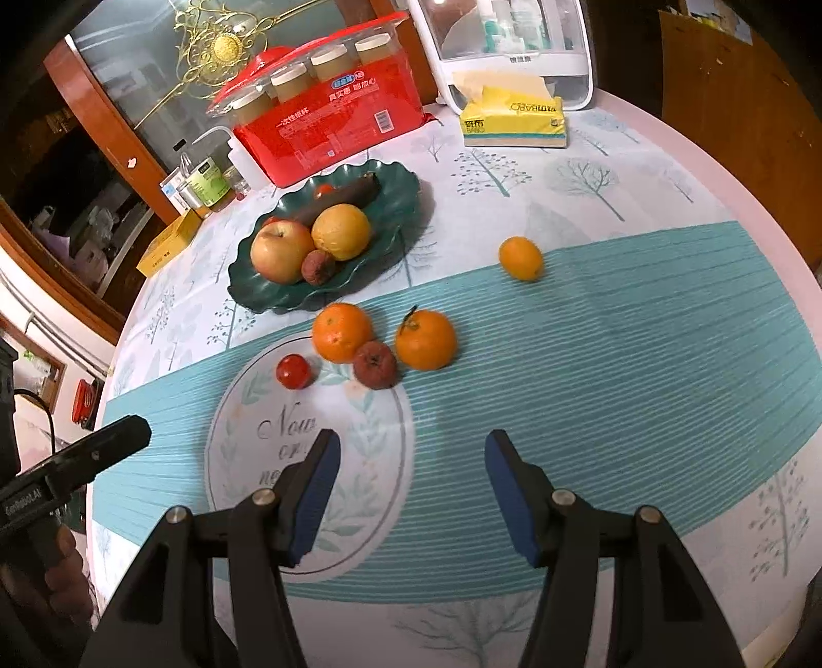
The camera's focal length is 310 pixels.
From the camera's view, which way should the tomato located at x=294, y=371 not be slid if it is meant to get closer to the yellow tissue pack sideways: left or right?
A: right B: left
B
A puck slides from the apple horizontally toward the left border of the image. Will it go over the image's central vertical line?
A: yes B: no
B
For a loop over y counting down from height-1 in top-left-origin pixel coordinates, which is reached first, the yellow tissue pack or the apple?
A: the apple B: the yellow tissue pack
A
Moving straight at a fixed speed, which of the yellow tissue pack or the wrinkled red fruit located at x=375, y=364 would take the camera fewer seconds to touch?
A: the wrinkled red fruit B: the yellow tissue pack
A
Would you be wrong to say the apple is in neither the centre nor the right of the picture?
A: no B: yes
A
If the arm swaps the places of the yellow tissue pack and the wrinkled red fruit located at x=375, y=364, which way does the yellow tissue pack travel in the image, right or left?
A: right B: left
B
